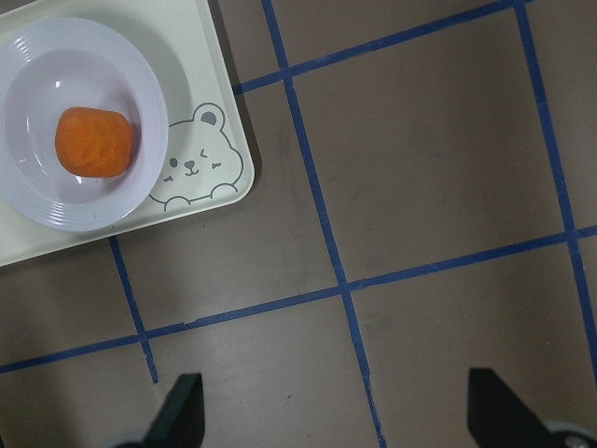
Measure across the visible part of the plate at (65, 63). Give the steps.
Real size ≈ 22.3 cm
Edge pixels: (83, 20), (83, 231)
Size in pixels = 231 - 20 = 211 px
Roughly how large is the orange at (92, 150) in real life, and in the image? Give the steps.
Real size ≈ 6.8 cm
Edge pixels: (91, 176), (96, 109)
Size in pixels = √((96 - 91)² + (176 - 109)²) = 67 px
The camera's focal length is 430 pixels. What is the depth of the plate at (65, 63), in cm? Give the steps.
Depth = focal length · real size / size in pixels = 430 · 22.3 / 211 = 45.4 cm
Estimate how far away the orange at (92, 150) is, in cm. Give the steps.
Depth = focal length · real size / size in pixels = 430 · 6.8 / 67 = 43.6 cm
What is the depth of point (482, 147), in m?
0.436
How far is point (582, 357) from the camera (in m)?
0.451
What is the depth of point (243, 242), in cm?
47.7
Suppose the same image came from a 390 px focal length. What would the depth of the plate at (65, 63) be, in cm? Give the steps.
Depth = focal length · real size / size in pixels = 390 · 22.3 / 211 = 41.2 cm
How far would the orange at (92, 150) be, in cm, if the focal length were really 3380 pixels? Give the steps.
Depth = focal length · real size / size in pixels = 3380 · 6.8 / 67 = 343.0 cm
